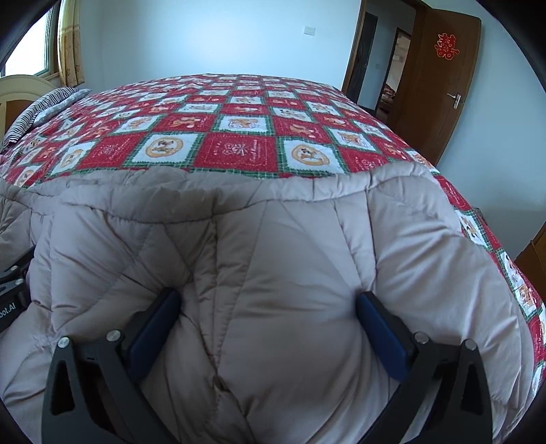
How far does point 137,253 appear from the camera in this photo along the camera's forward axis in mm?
97

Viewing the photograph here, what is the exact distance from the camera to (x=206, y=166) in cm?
21.5

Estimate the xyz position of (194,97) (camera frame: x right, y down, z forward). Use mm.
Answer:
(-187, -351, 432)

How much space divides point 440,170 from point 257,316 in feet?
7.164

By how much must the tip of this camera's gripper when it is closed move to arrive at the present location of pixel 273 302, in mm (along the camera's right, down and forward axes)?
(2, -7, -42)

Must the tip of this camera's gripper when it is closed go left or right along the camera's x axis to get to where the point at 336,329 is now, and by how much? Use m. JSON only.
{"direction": "right", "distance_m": 0.031}

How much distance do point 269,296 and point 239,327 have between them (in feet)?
0.063

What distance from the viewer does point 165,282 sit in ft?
0.325

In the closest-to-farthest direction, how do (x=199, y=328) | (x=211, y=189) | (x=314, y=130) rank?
(x=199, y=328) → (x=211, y=189) → (x=314, y=130)

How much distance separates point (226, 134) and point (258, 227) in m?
0.223

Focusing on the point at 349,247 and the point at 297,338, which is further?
the point at 349,247

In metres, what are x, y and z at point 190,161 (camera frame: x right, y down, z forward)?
(-0.087, -0.082, 0.218)

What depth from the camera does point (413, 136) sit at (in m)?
1.623

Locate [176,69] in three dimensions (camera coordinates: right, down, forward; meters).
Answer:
(-0.828, -1.504, 1.342)

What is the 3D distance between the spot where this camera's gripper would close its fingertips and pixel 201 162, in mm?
166

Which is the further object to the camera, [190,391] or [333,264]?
[333,264]

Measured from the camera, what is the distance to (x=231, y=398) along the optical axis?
0.222 feet

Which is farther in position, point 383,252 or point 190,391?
point 383,252

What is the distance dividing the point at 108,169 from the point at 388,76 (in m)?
4.383

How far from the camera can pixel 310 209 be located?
11.7 cm

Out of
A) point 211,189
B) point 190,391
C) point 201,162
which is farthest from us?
point 201,162

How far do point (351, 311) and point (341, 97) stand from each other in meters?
0.846

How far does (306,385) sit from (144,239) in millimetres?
105

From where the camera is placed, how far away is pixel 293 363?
0.073 meters

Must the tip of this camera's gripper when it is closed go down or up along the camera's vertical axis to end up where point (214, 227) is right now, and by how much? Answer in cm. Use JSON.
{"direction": "up", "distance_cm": 4.0}

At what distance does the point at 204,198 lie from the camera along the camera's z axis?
0.109 meters

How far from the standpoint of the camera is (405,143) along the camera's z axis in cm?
39.8
